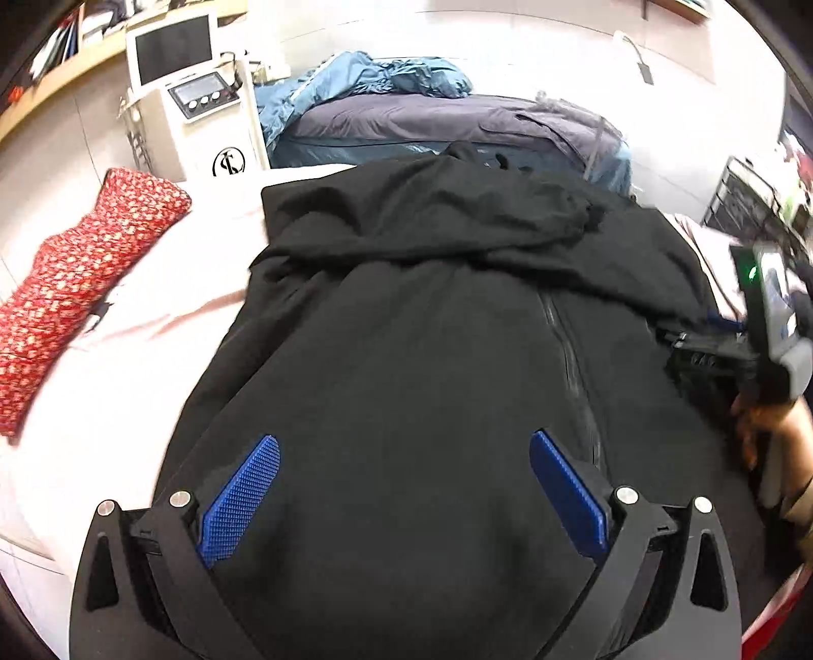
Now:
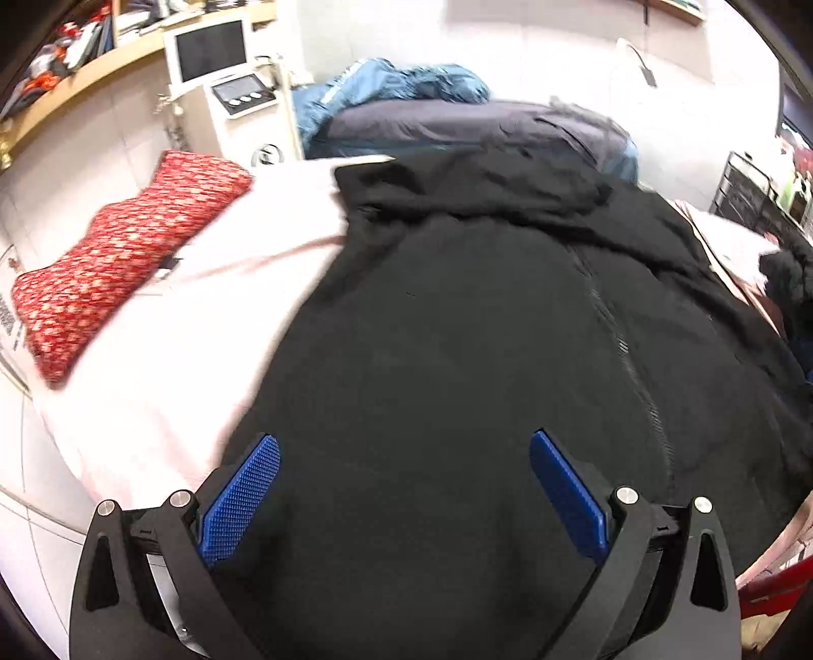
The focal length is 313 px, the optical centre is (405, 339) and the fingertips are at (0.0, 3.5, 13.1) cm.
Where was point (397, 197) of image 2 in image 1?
[314, 239]
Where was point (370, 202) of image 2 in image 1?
[275, 249]
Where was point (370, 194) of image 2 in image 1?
[288, 230]
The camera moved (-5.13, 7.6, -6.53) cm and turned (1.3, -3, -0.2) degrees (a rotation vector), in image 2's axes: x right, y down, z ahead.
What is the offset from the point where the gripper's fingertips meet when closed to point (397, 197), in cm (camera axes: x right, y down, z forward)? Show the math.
In image 1: (314, 239)
Lens distortion: small
Without the rotation = (314, 239) rotated by (-1.3, 3, 0.2) degrees = (332, 248)
Parallax in x = 332 - 397 = -65 px
Pixels from centre = 332 - 405 = -73 px
Depth = (focal length * move right - pixels from centre * move ahead) / parallax = (313 * (-5.13) - (-73) * (-6.53)) / (-65) = (-1605.69 - 476.69) / (-65) = -2082.38 / (-65) = 32.0 cm
Right of the camera ≈ -0.9 cm
Down from the camera ≈ -15.7 cm
From the fingertips = (right, down, depth) - fingertips = (-0.9, -15.7, 32.0) - (0.0, 3.5, 13.1) = (-0.9, -19.2, 18.9) cm
Would the fingertips close on that exact spot? no
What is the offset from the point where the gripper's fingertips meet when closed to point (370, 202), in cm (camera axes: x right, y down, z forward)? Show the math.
In image 1: (275, 249)
Lens distortion: too large to triangulate
Depth ≈ 30.3 cm
Right of the camera ≈ -3.7 cm
Down from the camera ≈ -14.3 cm
From the fingertips = (right, down, depth) - fingertips = (-3.7, -14.3, 30.3) - (0.0, 3.5, 13.1) = (-3.7, -17.8, 17.2) cm
Would the fingertips close on that exact spot? no
